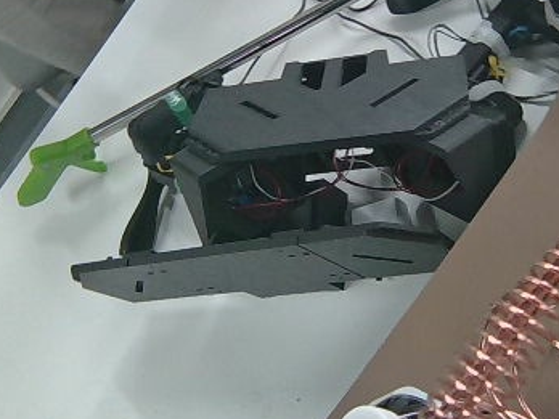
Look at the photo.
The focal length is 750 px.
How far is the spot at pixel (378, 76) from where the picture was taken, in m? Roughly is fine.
About 0.65 metres.
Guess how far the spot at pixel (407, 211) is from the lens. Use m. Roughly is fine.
About 0.71 metres from the camera.
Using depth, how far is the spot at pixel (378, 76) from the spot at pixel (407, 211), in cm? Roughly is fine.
Approximately 14 centimetres.
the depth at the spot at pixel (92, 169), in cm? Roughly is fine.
Roughly 96 centimetres.
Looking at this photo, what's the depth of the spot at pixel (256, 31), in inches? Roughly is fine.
Looks like 36 inches.
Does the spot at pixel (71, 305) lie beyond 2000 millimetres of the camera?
no
